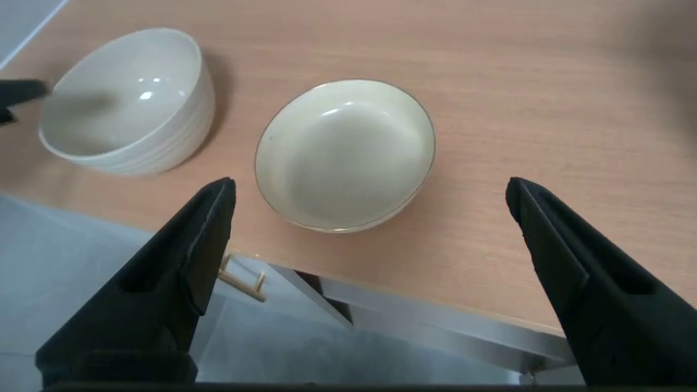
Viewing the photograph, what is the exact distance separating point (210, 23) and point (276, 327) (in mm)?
834

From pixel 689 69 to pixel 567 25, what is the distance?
0.287 ft

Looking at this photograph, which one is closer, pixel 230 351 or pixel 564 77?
pixel 564 77

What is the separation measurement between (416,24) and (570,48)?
12.6 centimetres

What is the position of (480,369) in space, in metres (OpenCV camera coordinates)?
(0.331, 0.430, 0.869)

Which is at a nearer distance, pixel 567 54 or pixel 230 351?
pixel 567 54

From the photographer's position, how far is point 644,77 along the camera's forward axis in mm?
246

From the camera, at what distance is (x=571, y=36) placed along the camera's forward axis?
279 mm

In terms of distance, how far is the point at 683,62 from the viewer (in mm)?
247

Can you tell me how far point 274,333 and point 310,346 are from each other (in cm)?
11.1

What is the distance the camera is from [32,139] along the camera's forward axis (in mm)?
342

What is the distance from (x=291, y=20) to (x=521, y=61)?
222mm

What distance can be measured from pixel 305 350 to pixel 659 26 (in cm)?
94.9

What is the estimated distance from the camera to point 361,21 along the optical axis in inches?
13.27

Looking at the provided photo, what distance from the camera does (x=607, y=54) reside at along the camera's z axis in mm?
262

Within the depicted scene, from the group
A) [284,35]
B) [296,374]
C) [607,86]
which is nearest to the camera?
[607,86]

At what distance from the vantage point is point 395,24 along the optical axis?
1.065ft

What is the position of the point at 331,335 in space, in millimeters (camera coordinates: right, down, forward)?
(-40, 382, 962)

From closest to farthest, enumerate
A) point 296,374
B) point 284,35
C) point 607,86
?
1. point 607,86
2. point 284,35
3. point 296,374

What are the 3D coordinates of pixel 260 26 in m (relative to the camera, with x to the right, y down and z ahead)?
(-0.087, -0.172, 0.360)

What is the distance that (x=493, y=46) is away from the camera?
11.35 inches

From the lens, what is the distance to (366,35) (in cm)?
32.4

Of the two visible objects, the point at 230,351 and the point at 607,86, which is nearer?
the point at 607,86
